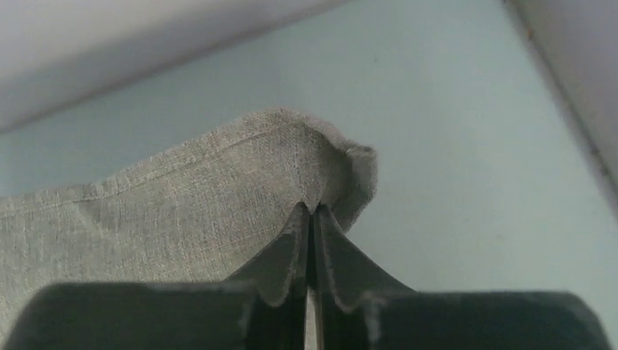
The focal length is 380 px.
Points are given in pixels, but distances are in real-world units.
As the crow flies, the point at (361, 120) to the point at (316, 234) is 33.2 centimetres.
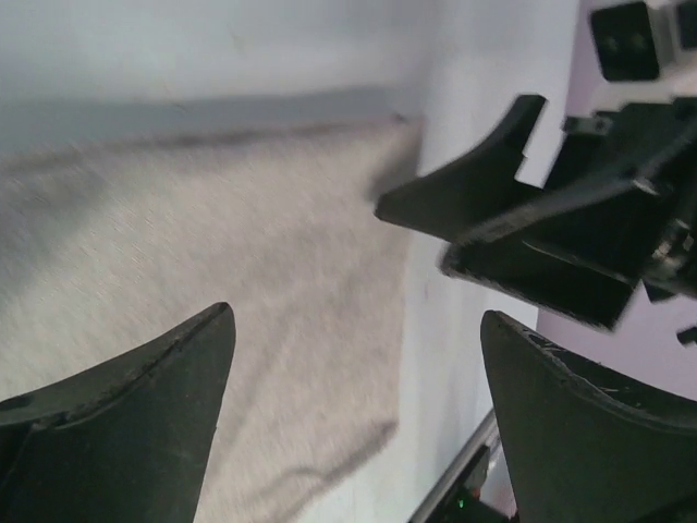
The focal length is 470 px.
As the crow flies, the point at (399, 101) to the point at (203, 215) is 15.5 centimetres.
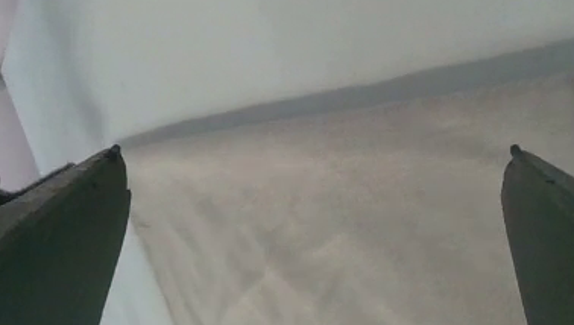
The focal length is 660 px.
As the crow flies, the point at (195, 207) to the point at (90, 278) is 33.4 centimetres.
